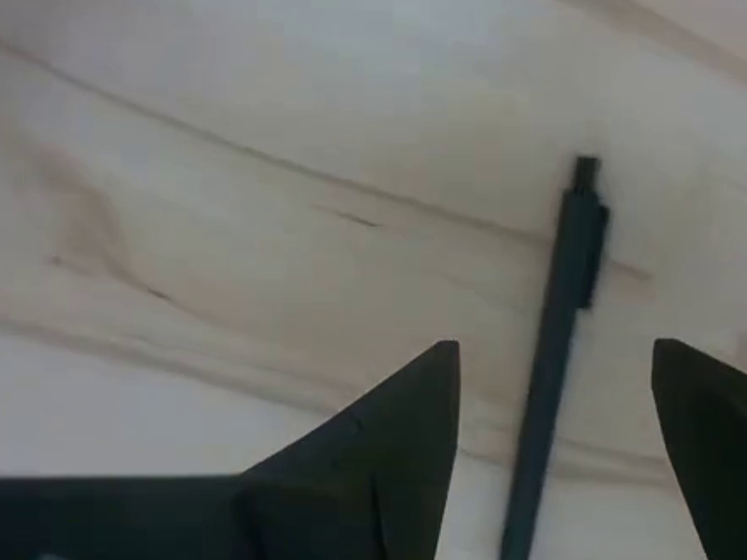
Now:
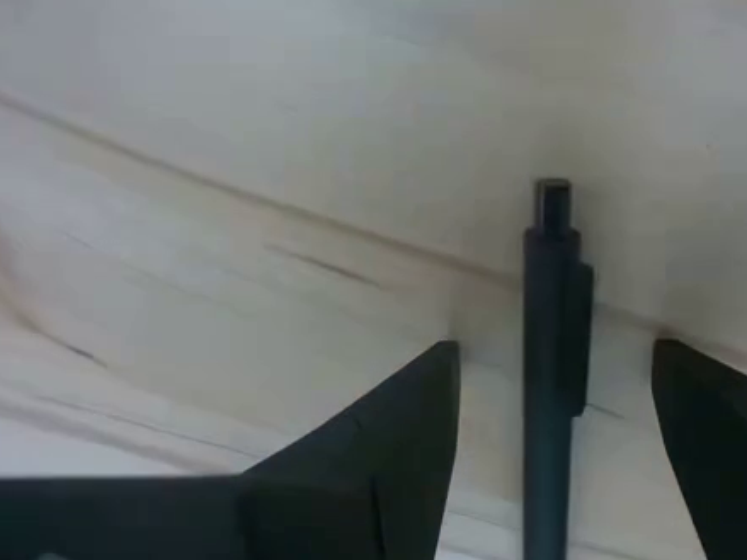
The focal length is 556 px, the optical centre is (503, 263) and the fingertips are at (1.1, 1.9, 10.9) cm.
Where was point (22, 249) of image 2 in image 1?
[124, 213]
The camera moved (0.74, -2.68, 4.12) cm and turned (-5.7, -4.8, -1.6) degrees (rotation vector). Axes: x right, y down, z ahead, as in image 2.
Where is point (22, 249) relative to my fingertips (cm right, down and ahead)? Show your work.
In image 1: (124, 213)
Lens distortion: small
Corrected for the turn = (124, 213) rotated by (5.7, 4.8, 1.6) degrees = (186, 151)
Disparity in x = 186 - 22 = 164 px
Pixels from centre = 186 - 503 = -317 px
Depth = (focal length * move right - pixels from centre * move ahead) / disparity = (556 * 0.74 - (-317) * 4.12) / 164 = (411.44 - (-1306.04)) / 164 = 1717.48 / 164 = 10.5 cm
Right of the camera = (x - centre x) * depth / focal length = (22 - 503) * 10.5 / 556 = -9.1 cm
Down from the camera = (y - centre y) * depth / focal length = (249 - 263) * 10.5 / 556 = -0.3 cm
From the fingertips = (right, down, depth) - fingertips = (-9.1, -0.3, 10.5) - (1.1, 1.9, 10.9) = (-10.2, -2.2, -0.4) cm
Would the fingertips close on that exact spot? no
